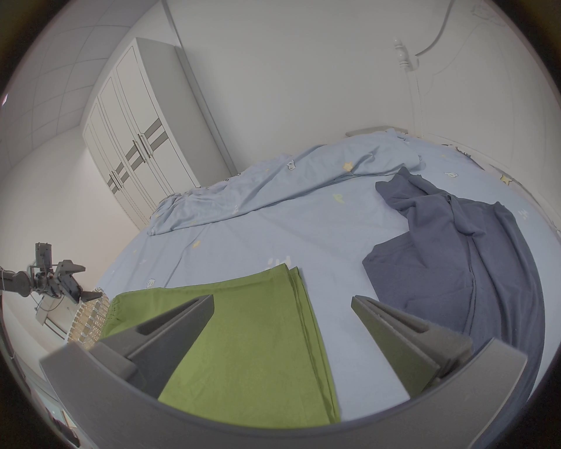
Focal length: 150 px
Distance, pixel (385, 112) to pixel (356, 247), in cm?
Roughly 145.5 centimetres.
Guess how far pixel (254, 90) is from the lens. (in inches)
Roughly 40.3 inches.
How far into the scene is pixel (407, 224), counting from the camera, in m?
Roughly 0.228 metres.
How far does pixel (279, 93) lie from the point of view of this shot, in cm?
Roughly 102.4 centimetres.
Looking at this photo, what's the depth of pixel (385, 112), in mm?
Roughly 942 millimetres.
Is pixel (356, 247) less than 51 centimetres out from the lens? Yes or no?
Yes.
